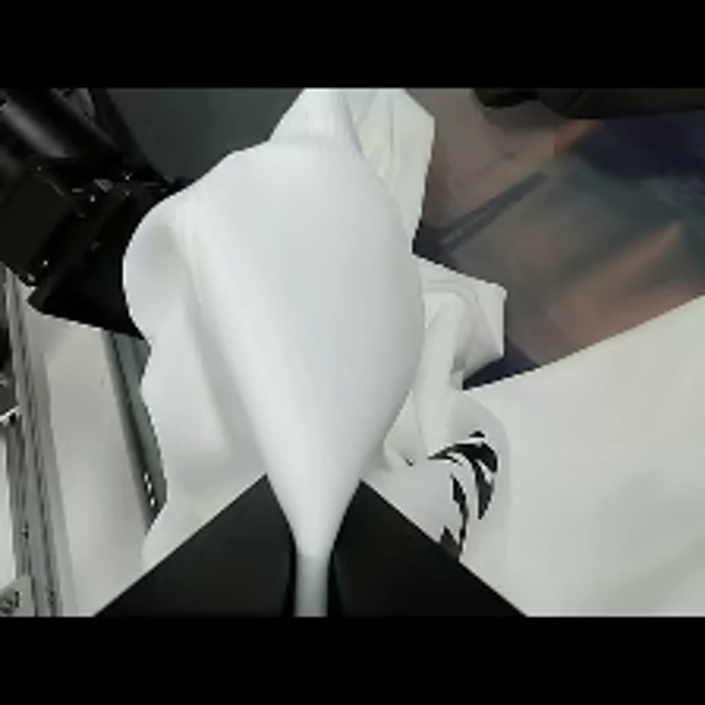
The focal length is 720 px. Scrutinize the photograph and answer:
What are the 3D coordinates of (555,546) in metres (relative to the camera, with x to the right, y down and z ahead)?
(0.123, 0.076, 0.354)

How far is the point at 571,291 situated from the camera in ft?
1.50

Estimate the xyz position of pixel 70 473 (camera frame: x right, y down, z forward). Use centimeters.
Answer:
(-18.3, 6.4, 56.3)

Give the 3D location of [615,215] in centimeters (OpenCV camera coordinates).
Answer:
(20.3, -11.5, 47.5)

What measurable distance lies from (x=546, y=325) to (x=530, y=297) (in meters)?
0.03

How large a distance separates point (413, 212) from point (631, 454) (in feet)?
0.83

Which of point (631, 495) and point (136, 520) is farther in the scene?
point (136, 520)

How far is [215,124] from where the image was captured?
79.0cm

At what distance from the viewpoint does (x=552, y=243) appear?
48.6 centimetres

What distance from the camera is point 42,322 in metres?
0.71

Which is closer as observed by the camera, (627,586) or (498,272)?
(627,586)

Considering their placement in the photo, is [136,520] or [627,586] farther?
[136,520]

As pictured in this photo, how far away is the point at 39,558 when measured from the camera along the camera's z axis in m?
0.52

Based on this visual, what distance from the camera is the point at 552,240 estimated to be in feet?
1.60

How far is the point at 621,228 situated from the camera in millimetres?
467

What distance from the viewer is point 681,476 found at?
345 millimetres

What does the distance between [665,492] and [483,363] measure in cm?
13.3

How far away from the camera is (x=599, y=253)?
0.46m

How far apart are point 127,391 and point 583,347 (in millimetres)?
352

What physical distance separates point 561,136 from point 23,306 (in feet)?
1.75

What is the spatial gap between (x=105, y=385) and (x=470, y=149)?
0.36 metres
